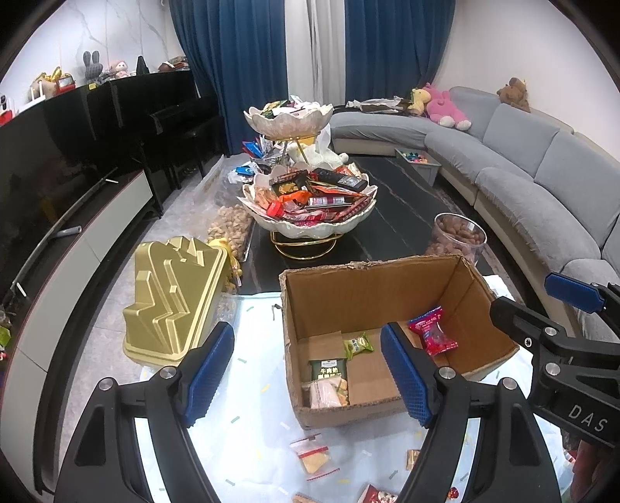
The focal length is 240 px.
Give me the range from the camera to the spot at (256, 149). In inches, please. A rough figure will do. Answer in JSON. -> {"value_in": 30}
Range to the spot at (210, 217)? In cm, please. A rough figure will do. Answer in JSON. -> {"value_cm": 43}
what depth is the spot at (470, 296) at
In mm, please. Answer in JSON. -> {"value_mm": 254}
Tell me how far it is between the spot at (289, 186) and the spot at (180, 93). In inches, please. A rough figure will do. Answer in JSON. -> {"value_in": 89}
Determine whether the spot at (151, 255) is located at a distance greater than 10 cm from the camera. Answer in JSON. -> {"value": true}
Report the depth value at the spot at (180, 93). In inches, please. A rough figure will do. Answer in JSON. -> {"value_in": 66}
